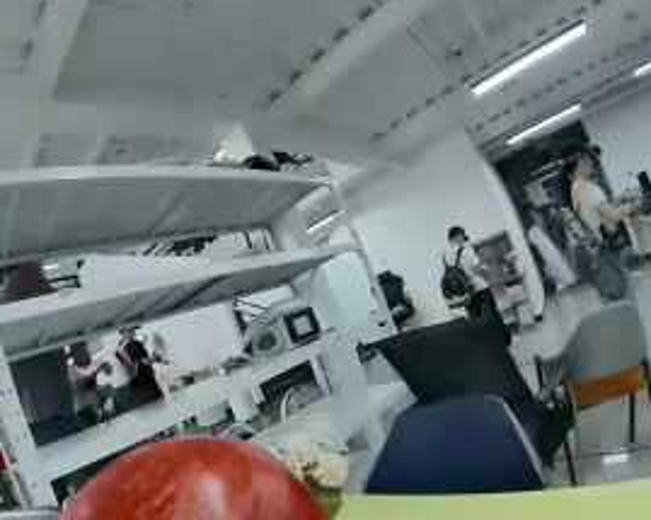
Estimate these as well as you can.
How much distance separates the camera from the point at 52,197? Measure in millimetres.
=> 1014 mm.
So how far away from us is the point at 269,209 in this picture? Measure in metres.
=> 2.331 m.
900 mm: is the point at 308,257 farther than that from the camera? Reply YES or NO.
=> YES.
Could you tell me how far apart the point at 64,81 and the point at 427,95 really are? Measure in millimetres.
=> 3663 mm.
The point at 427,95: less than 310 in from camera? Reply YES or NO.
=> YES.
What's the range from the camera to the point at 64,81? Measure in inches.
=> 65.7 in.
